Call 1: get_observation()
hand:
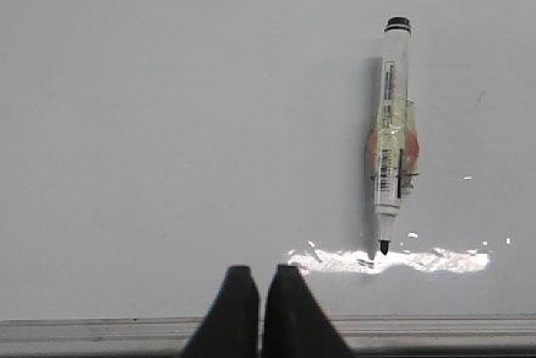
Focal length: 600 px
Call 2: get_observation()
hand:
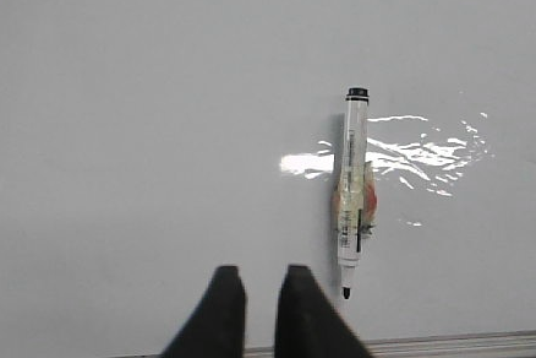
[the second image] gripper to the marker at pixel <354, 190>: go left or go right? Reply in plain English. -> To grasp the marker at pixel <354, 190>, the jaws have to slide right.
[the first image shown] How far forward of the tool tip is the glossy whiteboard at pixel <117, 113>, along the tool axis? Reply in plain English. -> Along where the gripper points, the separation between its tips and the glossy whiteboard at pixel <117, 113> is 24.8 cm.
